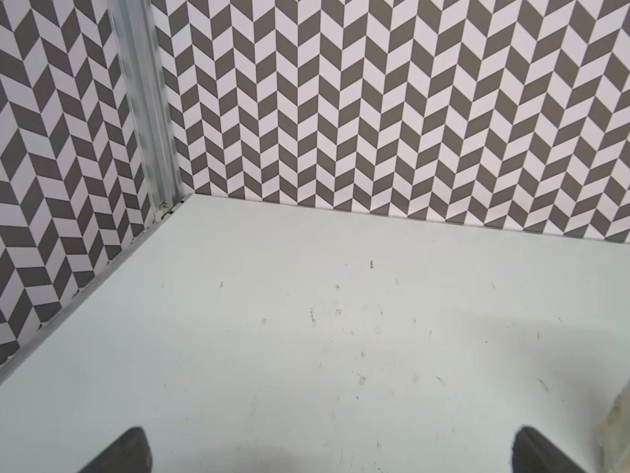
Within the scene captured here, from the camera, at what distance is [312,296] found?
1.102ft

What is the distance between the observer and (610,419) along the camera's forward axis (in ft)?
0.72

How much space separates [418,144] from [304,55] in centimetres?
16.1

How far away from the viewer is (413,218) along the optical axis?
47.8 centimetres

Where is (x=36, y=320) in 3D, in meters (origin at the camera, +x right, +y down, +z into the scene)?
(-0.254, 0.072, 0.336)

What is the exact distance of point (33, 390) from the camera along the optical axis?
0.26m

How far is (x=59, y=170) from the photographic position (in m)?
0.35

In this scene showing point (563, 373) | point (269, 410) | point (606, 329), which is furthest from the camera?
point (606, 329)

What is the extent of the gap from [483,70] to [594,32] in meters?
0.10

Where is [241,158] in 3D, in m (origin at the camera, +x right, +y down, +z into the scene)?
(-0.094, -0.094, 0.480)

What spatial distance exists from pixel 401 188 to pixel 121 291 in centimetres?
32.9

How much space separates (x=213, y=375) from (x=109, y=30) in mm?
351

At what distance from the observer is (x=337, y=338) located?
0.29m

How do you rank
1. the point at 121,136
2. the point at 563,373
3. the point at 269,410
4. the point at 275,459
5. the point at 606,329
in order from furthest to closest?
the point at 121,136, the point at 606,329, the point at 563,373, the point at 269,410, the point at 275,459

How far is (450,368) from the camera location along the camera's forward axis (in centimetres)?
27.2

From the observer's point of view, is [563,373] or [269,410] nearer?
[269,410]

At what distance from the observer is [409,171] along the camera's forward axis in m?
0.45

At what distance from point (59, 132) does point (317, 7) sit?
279mm

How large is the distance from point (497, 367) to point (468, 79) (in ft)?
0.91

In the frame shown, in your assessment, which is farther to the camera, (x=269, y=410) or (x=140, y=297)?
(x=140, y=297)

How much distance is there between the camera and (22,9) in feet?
0.96

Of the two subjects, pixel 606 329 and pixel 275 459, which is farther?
pixel 606 329

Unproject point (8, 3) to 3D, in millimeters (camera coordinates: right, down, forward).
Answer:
(-235, -167, 284)
